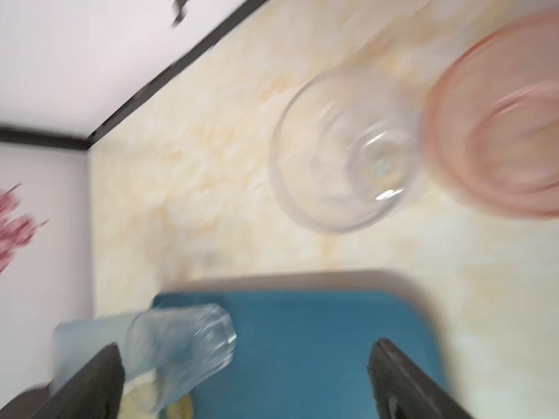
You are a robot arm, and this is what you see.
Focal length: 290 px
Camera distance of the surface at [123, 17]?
Roughly 34.7 centimeters
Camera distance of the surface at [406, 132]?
Roughly 22.3 centimeters
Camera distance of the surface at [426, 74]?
Roughly 21.3 centimeters
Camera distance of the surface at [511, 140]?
Roughly 18.8 centimeters
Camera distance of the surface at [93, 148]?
Roughly 61.1 centimeters
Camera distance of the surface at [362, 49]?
Roughly 23.9 centimeters
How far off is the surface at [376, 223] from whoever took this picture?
Roughly 23.8 centimeters
